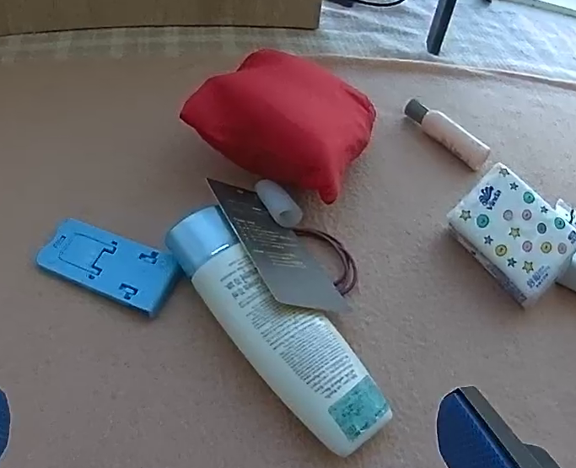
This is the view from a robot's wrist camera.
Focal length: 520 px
(1) How far does the point at x=22, y=322 lie from the point of view of this shot?
[A] 50.0 cm [B] 24.2 cm [C] 103.3 cm
Solution: [B]
(2) I need to know which is nearer the camera, the point at x=363, y=57 or the lotion bottle located at x=279, y=330.
[A] the point at x=363, y=57 [B] the lotion bottle located at x=279, y=330
Solution: [B]
(3) How far is the point at x=485, y=95 from where the picture was taken?
[A] 21.3 cm [B] 42.7 cm [C] 10.6 cm
Solution: [B]
(4) For my depth test, please say which of the point at x=553, y=117 and the point at x=273, y=96 is the farther object.
[A] the point at x=553, y=117 [B] the point at x=273, y=96
Solution: [A]
(5) Is the point at x=43, y=46 at less than 30 cm from the camera?
[A] Yes [B] No
Solution: [B]
(6) What's the distance from my viewpoint to the point at x=442, y=31?
[A] 77.0 cm [B] 45.0 cm [C] 26.3 cm [D] 131.9 cm
Solution: [B]
(7) How much distance lies between the point at x=273, y=96 and the lotion bottle located at x=279, y=330, point to point?
[A] 20.7 cm [B] 13.9 cm
Solution: [B]
